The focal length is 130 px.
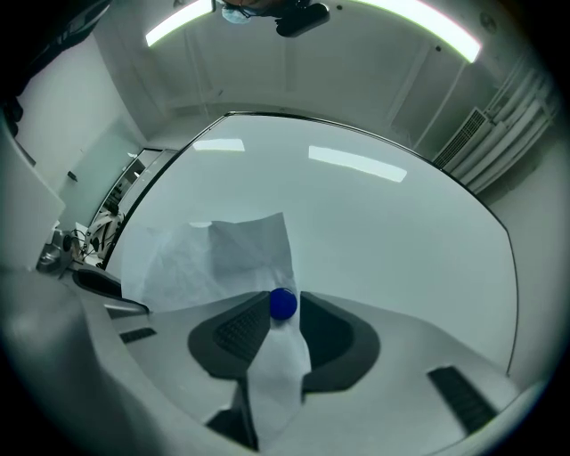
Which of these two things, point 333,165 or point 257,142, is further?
point 257,142

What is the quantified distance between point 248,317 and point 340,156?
0.254 meters

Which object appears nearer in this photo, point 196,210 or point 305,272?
point 305,272

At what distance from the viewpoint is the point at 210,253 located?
0.127 meters

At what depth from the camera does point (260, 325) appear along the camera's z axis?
8.8cm

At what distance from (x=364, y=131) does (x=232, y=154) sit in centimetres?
30.4

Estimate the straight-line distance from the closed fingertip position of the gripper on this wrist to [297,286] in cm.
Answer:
2.7

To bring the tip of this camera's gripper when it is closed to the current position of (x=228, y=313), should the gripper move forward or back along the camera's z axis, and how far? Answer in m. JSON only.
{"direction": "back", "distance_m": 0.041}

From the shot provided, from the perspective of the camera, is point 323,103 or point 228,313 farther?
point 323,103

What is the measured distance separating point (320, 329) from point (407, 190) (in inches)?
9.64

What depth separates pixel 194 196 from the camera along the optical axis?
0.178 meters

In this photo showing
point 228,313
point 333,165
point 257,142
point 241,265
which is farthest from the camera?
point 257,142

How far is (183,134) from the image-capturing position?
172.8cm

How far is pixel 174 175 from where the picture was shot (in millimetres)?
203

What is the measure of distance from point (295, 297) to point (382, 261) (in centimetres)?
10.6

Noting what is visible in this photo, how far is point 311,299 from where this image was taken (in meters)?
0.095

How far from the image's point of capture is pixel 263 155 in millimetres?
212

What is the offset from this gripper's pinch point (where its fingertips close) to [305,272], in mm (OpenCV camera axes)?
(27, -7, 24)

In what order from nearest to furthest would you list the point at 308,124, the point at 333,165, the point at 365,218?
the point at 365,218 < the point at 333,165 < the point at 308,124

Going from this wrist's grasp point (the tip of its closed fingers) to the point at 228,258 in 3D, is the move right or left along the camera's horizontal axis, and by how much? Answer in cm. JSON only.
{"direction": "left", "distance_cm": 4.9}

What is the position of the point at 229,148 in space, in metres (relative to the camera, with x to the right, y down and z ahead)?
(-0.107, -0.151, 0.228)

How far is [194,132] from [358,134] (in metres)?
2.628

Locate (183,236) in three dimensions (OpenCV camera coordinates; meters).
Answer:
(-0.117, 0.011, 0.134)

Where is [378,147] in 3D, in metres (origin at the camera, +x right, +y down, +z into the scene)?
(0.200, -0.168, 0.227)

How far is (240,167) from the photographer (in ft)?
0.655

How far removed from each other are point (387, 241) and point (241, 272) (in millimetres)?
170

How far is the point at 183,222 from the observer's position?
15.8 cm
